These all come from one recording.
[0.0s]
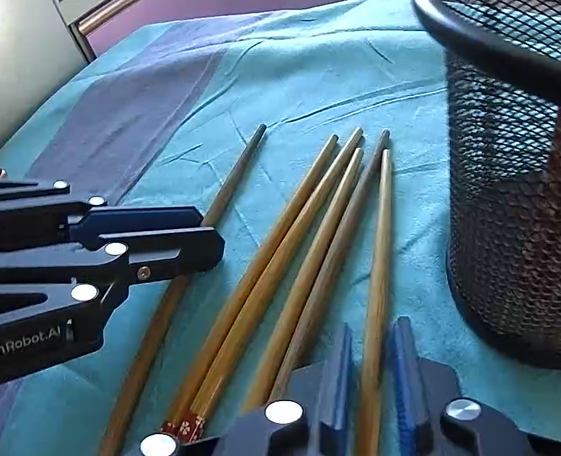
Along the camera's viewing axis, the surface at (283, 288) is 146 mm out.
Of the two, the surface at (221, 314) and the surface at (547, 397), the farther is the surface at (221, 314).
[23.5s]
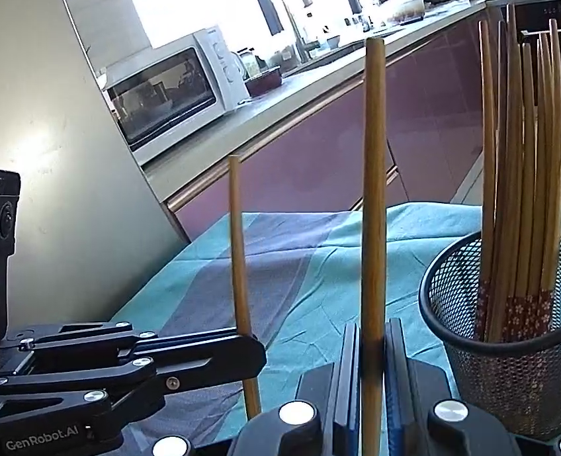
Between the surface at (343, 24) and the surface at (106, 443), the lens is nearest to the surface at (106, 443).
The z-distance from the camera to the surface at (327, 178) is 1029 mm.
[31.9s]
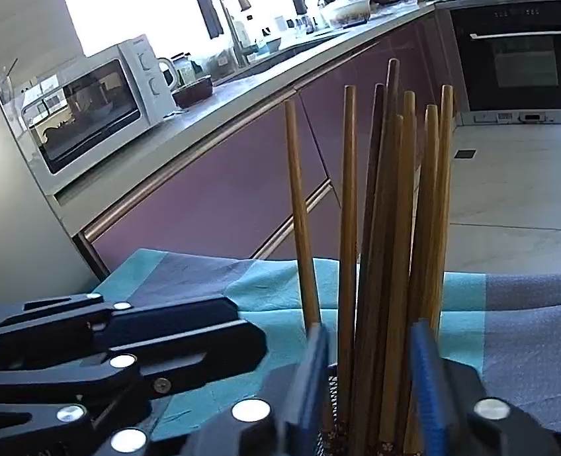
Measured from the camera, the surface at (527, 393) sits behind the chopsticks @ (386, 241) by 49 mm.
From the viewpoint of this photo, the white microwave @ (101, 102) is 865 mm away.
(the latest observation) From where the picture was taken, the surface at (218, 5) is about 1642 mm away.
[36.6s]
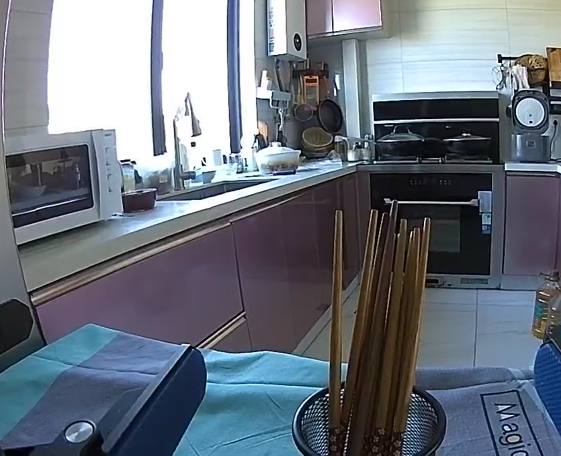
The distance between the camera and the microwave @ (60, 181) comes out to 895 mm.
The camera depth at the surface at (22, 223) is 809 mm.
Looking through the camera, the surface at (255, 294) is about 1397 mm away.
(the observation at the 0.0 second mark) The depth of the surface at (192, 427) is 118 mm.
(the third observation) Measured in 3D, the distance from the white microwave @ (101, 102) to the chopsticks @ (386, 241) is 908 mm.
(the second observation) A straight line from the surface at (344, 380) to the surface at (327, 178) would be 961 mm long.
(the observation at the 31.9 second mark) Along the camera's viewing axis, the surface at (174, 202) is 824 mm out.
